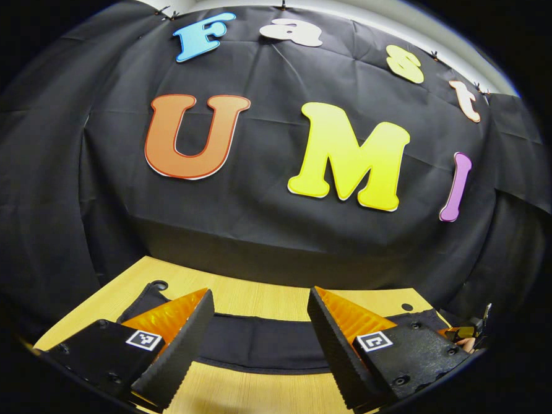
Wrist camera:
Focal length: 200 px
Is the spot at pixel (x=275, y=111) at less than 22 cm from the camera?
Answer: No.
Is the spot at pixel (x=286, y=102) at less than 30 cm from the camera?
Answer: No.
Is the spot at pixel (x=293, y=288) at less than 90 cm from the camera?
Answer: Yes.
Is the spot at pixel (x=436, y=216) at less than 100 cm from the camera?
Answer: Yes.
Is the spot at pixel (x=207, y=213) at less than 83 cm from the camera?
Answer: Yes.
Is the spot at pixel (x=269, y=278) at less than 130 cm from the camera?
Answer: Yes.
